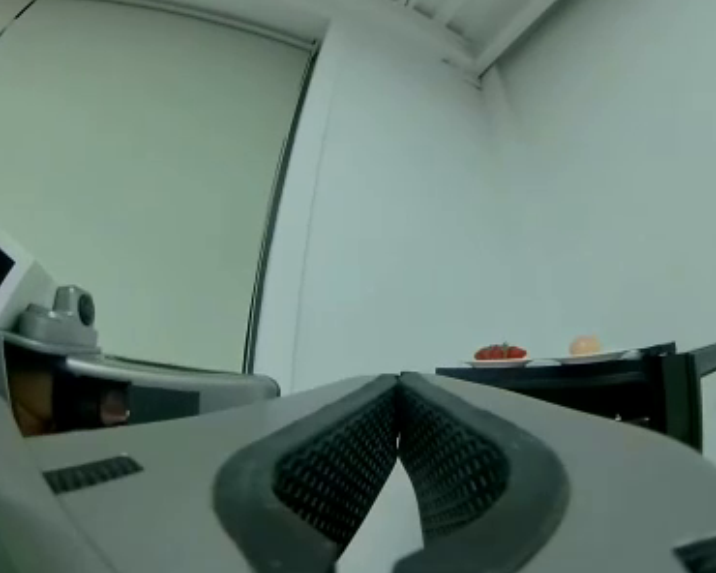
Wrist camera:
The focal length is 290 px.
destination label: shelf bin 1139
Is the spot at pixel (537,0) more distant from the camera than 500 mm? (Y/N) Y
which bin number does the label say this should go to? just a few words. bin 1139
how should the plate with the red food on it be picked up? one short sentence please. grip it gently by the rim and keep it level so nothing rolls off.
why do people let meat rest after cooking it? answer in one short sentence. resting helps the meat hold on to its juices when you cut it.
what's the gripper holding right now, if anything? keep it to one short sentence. it isn't holding anything, the two fingers are just closed together at the tips.
What distance is there between the spot at pixel (318,225) and the plates at (506,362)? [millimetres] Estimated: 677 mm.
What distance is the plates at (506,362) from the camera at? [millimetres] That's 446 mm.
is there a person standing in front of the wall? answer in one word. no
